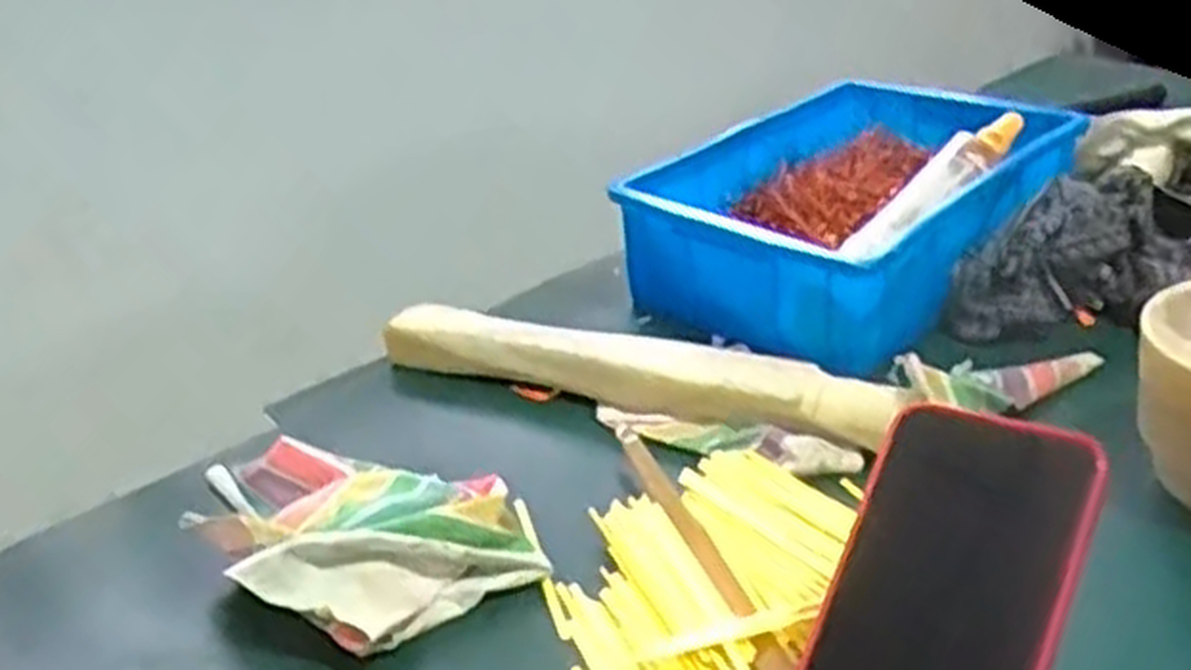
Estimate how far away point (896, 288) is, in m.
0.780
